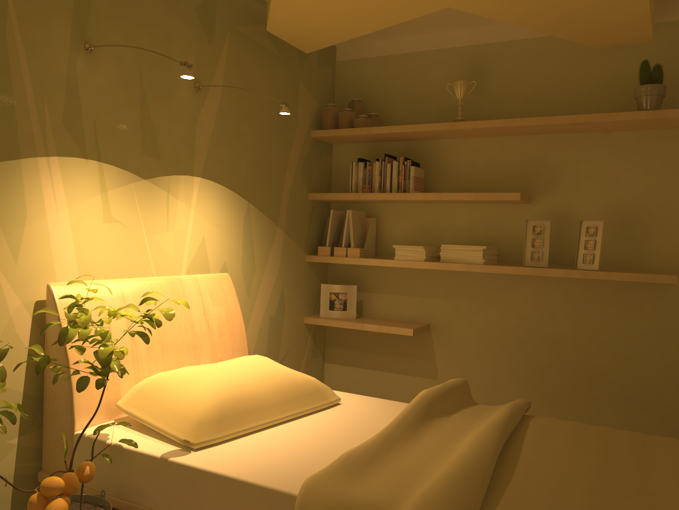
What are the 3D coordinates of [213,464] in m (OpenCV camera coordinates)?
(-0.39, 0.64, 1.81)

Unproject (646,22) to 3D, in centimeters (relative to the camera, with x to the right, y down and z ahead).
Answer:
(143, -108, 274)

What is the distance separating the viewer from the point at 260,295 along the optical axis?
133 inches

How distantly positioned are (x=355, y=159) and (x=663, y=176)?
6.03 feet

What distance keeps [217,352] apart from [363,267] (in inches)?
56.7

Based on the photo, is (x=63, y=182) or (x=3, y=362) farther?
(x=63, y=182)

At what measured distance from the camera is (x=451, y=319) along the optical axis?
144 inches

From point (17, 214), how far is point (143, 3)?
1.07 meters

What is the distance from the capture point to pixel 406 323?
12.1 ft

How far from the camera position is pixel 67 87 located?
2207 mm

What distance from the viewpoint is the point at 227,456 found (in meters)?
1.88

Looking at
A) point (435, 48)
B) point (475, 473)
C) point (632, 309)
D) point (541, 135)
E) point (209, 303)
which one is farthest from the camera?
point (435, 48)

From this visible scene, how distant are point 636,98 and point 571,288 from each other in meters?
1.06

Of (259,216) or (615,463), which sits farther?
(259,216)

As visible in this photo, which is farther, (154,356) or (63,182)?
(154,356)

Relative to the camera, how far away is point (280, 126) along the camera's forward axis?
3465 mm

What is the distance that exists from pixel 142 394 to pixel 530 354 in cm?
225

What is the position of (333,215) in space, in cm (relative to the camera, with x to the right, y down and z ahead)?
(-4, -25, 378)

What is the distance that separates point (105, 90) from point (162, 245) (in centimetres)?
70

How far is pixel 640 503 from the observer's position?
1.55 metres

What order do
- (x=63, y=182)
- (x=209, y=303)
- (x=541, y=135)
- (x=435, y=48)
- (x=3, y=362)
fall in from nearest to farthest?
(x=3, y=362) → (x=63, y=182) → (x=209, y=303) → (x=541, y=135) → (x=435, y=48)

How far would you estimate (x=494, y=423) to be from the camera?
78.1 inches

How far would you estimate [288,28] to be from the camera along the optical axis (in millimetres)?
3002
